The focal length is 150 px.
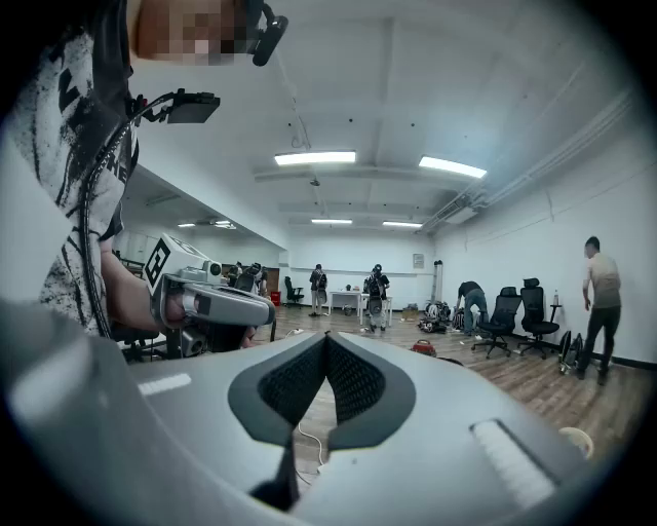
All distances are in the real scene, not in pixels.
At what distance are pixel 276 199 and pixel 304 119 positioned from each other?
2702mm

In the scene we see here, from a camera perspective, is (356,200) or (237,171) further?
(356,200)

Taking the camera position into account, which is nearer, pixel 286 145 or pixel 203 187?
pixel 203 187

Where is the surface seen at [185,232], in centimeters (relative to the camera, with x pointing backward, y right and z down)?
(-547.9, -648.0, -115.7)

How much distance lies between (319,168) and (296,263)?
11.787 feet

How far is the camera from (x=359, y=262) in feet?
18.386

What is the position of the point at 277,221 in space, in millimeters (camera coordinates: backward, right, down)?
(-4726, -1630, -1173)

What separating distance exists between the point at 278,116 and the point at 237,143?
1.037 meters

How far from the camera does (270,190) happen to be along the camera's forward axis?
395.6 centimetres

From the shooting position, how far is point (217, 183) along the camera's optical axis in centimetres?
222.1

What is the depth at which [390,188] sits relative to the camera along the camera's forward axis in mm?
3602

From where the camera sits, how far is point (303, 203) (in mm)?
4661

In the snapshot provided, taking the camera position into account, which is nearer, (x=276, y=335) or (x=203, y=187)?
(x=203, y=187)

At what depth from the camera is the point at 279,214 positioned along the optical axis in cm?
482.9

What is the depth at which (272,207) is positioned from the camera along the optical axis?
433.1 centimetres

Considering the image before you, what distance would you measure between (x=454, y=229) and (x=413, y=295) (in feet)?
8.792

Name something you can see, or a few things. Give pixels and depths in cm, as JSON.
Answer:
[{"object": "small plaque", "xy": [419, 260], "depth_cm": 533.2}]

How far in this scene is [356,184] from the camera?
3.604 m
